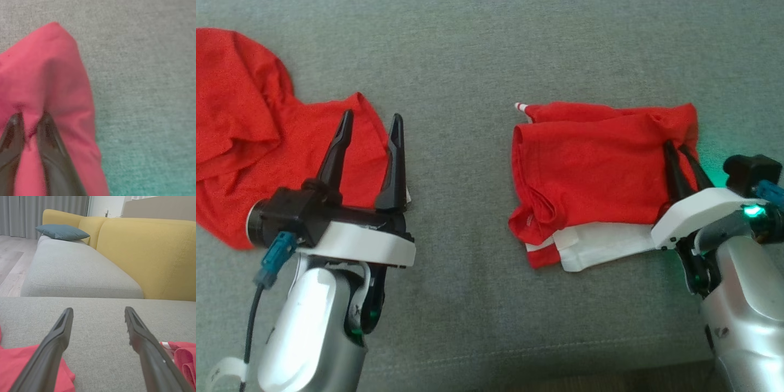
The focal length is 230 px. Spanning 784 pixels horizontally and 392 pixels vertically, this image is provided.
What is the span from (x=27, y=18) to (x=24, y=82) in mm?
82

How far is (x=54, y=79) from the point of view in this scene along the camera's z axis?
0.093 meters

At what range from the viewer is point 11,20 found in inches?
5.90

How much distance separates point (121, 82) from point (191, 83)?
3.2cm

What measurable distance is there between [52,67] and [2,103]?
27 mm

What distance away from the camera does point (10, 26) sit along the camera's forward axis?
145 millimetres

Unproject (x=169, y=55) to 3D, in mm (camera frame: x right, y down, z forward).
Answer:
(36, -22, 136)

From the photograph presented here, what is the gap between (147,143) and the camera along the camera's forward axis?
0.346 ft

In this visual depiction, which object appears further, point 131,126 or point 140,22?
point 140,22

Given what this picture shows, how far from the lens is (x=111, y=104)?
0.115m

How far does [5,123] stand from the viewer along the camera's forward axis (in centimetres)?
9.2

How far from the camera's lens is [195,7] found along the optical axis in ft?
0.539

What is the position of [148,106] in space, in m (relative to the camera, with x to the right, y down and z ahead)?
(0.022, 0.004, 0.116)

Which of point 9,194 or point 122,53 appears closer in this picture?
point 9,194

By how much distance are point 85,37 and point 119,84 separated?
1.53 inches

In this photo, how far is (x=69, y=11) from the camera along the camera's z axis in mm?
157

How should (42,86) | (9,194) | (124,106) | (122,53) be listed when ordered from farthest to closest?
1. (122,53)
2. (124,106)
3. (42,86)
4. (9,194)

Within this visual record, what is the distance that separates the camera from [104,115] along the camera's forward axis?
0.363 feet

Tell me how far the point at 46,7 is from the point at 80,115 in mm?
99

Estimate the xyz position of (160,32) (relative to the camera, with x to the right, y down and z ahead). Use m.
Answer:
(0.034, -0.037, 0.147)

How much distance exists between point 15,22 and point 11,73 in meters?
0.077

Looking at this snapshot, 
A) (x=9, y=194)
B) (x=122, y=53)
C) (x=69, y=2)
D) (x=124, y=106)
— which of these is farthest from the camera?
(x=69, y=2)

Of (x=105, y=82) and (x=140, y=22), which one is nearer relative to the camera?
(x=105, y=82)
